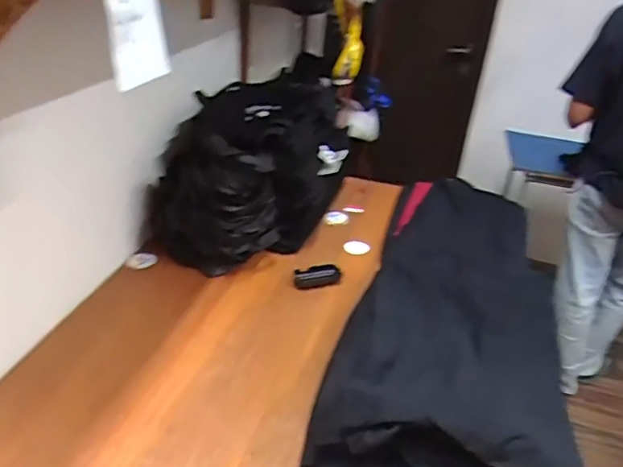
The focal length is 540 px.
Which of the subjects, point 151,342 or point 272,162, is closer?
point 151,342

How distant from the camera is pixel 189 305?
3.473 feet

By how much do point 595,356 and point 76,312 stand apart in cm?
189.1

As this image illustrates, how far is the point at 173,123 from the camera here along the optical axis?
1.273 meters

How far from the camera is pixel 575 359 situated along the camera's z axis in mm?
2006

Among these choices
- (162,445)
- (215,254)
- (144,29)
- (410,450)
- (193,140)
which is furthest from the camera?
(215,254)

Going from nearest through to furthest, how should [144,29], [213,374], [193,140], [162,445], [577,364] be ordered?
[144,29]
[162,445]
[213,374]
[193,140]
[577,364]

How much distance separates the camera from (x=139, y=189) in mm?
1209

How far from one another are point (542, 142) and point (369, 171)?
0.806 meters

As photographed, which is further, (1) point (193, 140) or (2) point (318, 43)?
(2) point (318, 43)

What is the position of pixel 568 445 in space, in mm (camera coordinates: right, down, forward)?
(334, 275, 700)

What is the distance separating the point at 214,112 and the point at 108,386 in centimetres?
75.6

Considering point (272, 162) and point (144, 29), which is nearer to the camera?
point (144, 29)

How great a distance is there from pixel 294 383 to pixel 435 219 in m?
0.779

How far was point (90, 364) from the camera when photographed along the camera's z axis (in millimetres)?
911

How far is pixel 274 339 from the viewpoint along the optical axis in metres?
1.020

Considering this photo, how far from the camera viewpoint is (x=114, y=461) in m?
0.770

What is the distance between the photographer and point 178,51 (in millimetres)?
1325

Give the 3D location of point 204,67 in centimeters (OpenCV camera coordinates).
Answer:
(-27.9, -43.5, 141.1)

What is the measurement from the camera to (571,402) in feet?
6.649

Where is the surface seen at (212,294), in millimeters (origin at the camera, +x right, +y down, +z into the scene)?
(-203, 124, 1098)

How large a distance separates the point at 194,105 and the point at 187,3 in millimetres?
234

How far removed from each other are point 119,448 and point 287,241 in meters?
0.589
